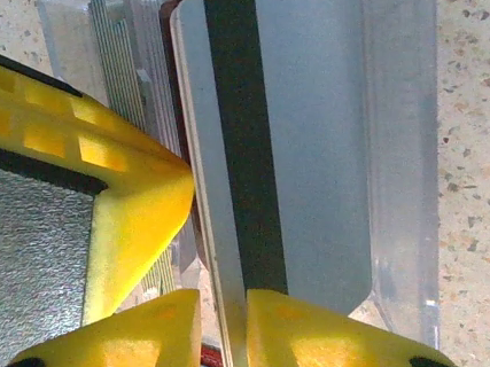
As shown by the wrist cam, the gripper reaches the tray at [405, 93] in aim by moving up.
The along-axis distance from the fingertips to the tray at [405, 93] works out to 6.3 cm.
Relative to the end effector, the tray at [405, 93] falls on the right.
